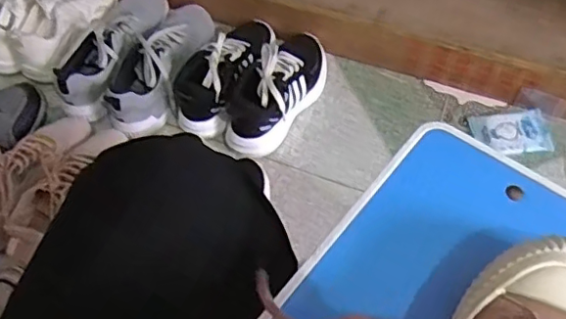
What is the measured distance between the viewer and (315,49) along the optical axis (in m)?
1.025

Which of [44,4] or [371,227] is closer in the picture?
[371,227]

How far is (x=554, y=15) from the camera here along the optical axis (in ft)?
3.129

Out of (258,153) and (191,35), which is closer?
(258,153)

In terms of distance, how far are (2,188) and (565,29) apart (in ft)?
2.926

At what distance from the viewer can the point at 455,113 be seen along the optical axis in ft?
3.131

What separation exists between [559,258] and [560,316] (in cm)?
3.1

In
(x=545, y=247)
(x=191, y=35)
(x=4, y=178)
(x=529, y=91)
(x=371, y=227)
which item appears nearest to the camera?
(x=545, y=247)

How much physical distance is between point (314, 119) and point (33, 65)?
0.488 m

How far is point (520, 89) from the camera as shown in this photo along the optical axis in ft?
3.060

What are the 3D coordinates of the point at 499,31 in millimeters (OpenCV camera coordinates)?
(346, -204, 938)

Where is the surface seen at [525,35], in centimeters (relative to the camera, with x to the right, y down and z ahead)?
(38.2, -19.5, 92.5)

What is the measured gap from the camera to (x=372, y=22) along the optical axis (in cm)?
95.6

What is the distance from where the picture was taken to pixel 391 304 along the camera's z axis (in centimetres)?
34.9

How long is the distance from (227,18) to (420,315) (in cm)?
86.9

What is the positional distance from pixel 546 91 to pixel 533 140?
0.269ft

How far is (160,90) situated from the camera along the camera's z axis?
94.0 centimetres

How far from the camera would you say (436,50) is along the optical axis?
95.6cm

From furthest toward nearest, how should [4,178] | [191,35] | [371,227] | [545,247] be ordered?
1. [191,35]
2. [4,178]
3. [371,227]
4. [545,247]

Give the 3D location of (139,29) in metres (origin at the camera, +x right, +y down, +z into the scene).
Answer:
(-0.249, -0.225, 1.018)

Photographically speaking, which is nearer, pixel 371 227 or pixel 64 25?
pixel 371 227

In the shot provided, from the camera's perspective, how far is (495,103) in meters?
0.973

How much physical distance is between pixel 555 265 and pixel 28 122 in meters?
0.868
